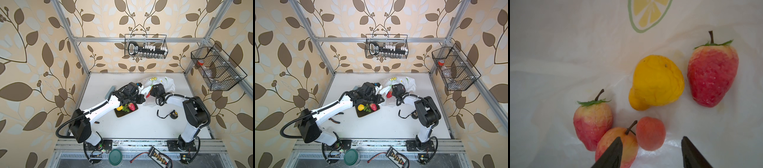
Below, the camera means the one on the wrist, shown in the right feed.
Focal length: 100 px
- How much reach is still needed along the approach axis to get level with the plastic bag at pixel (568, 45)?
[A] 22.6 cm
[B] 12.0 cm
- A
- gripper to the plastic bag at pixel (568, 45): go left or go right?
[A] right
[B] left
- B
